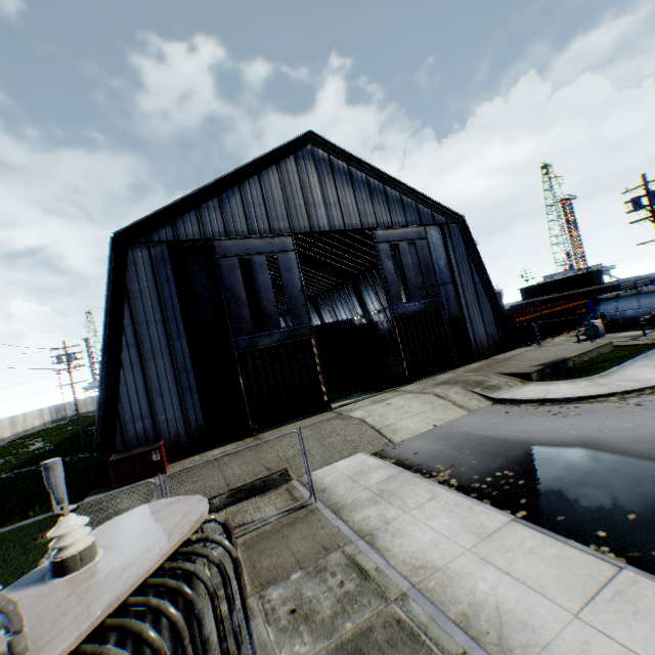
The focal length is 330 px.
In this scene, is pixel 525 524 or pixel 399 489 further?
pixel 399 489

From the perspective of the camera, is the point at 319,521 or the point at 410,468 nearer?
the point at 319,521

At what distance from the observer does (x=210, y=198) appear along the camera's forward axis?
57.6 feet

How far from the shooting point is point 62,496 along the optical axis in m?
3.15

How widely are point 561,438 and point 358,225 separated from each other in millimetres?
15971

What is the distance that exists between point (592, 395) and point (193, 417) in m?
17.5

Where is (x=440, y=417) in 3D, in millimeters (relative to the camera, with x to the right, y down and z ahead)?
(5155, 4082, 14930)

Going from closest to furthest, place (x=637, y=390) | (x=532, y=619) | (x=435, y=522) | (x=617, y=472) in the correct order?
(x=532, y=619) < (x=435, y=522) < (x=617, y=472) < (x=637, y=390)

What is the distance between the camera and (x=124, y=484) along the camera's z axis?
532 inches

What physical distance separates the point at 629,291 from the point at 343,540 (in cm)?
3228

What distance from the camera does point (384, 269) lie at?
21656 millimetres

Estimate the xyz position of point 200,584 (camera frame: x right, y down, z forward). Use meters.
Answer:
(-1.36, 2.76, 3.51)

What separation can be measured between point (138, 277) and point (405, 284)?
15933 millimetres

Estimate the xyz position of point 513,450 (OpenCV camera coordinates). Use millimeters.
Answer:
(5871, 3898, 10352)

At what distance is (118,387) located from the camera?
14797 mm

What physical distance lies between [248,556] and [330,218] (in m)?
17.9

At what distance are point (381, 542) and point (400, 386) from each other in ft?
47.3

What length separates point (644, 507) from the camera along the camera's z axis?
6.64 metres

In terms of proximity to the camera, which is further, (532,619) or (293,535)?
(293,535)

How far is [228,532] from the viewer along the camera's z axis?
404 centimetres

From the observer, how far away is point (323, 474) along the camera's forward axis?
37.1 feet

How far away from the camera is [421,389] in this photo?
1898 centimetres

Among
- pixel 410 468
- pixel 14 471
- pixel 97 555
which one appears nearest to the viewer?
pixel 97 555
